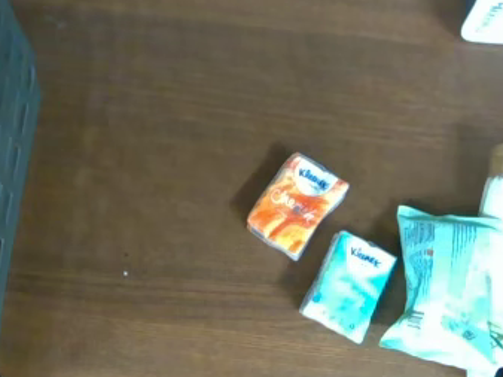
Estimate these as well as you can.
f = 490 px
| grip width for the small orange box (inches) | 2.0 |
| the small orange box distance from lens (inches) | 15.6 |
| the small orange box major axis length (inches) | 3.1 |
